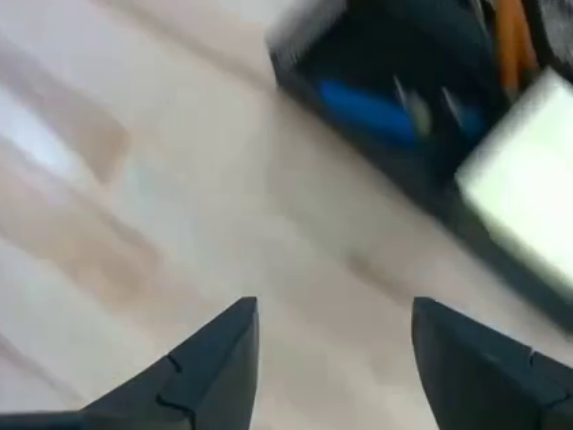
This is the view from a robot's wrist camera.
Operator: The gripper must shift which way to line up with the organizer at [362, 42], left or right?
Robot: Looks like right.
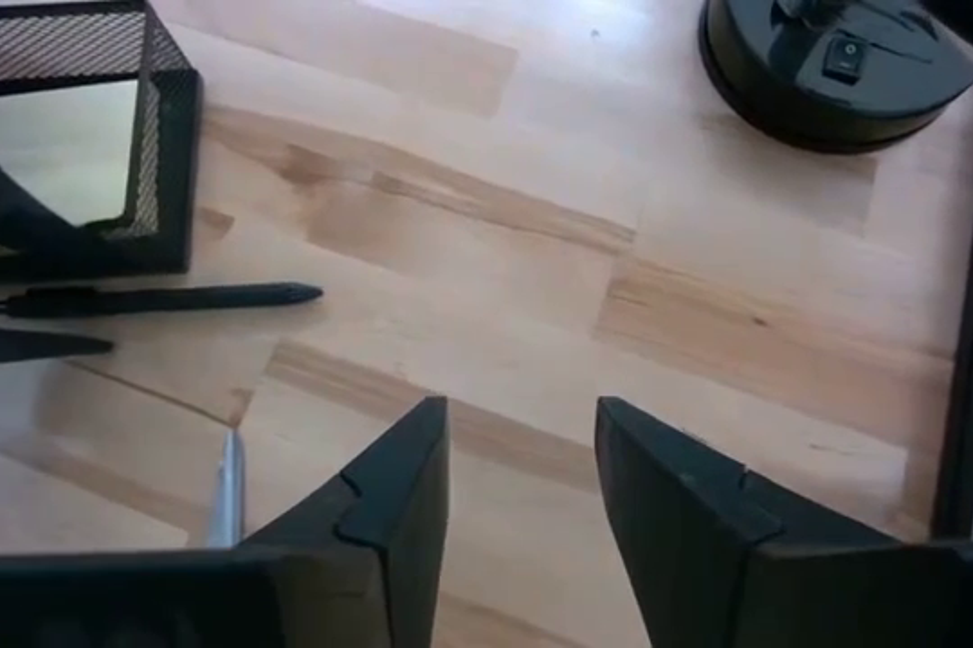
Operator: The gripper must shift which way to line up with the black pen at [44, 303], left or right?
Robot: Looks like left.
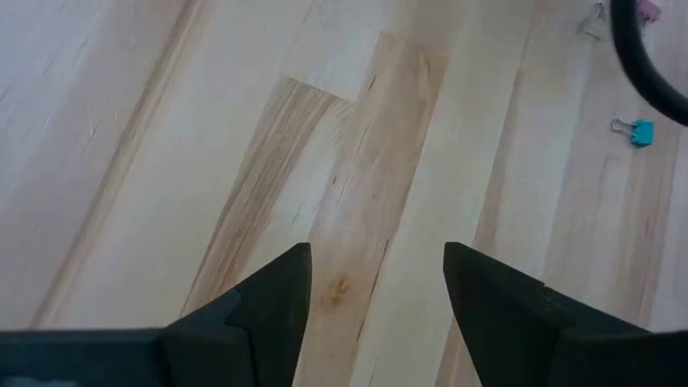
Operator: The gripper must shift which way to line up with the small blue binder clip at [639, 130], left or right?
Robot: Looks like right.
